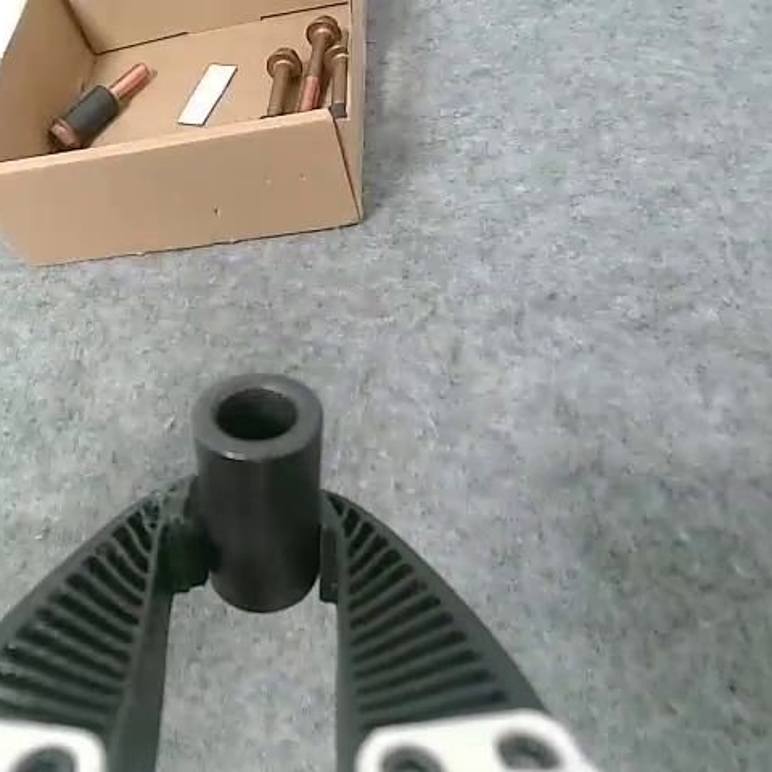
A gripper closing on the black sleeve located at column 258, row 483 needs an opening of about 2 cm.
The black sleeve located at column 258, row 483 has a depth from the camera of 11 cm.
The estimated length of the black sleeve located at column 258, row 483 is 4 cm.
